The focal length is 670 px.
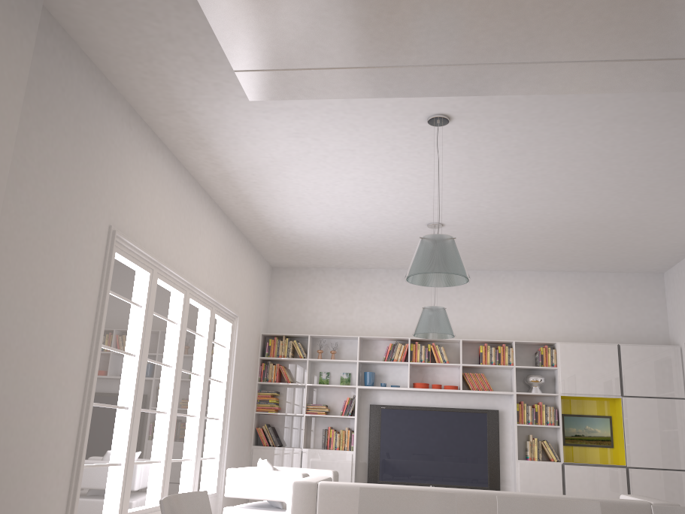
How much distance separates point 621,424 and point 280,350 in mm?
4393

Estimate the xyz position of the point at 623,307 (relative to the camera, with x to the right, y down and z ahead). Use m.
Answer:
(3.74, 0.67, 8.93)

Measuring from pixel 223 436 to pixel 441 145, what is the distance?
163 inches

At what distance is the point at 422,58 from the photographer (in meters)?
3.91

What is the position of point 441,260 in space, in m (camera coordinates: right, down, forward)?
(0.67, 0.02, 4.52)

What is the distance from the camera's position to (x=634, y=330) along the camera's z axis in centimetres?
883

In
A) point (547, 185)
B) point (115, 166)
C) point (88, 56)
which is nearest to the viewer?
point (88, 56)

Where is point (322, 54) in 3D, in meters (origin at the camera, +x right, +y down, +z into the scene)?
(-0.12, -1.20, 3.91)

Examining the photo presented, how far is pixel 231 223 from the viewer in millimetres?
7651

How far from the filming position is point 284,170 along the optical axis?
611 centimetres

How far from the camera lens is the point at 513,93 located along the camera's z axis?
14.0 ft

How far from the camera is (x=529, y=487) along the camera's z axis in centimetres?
812

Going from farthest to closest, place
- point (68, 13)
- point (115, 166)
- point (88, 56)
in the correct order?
point (115, 166)
point (88, 56)
point (68, 13)

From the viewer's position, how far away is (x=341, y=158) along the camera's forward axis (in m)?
5.79

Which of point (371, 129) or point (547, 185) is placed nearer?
point (371, 129)

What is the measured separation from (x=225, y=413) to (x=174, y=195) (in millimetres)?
2822

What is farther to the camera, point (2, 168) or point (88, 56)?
point (88, 56)

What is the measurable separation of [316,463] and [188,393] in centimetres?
267

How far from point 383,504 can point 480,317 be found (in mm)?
6101

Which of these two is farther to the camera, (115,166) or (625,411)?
(625,411)

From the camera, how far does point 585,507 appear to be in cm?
317

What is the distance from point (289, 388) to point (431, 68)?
236 inches

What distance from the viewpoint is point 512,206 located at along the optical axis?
676 cm
